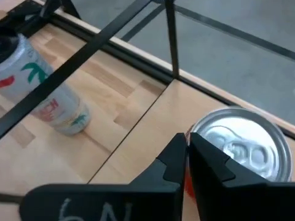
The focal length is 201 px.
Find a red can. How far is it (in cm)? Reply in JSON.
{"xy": [240, 150], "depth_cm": 11.7}
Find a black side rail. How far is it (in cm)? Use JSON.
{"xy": [171, 37], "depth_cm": 21.7}
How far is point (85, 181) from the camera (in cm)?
26.9
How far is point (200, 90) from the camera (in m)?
0.30
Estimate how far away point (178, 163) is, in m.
0.07
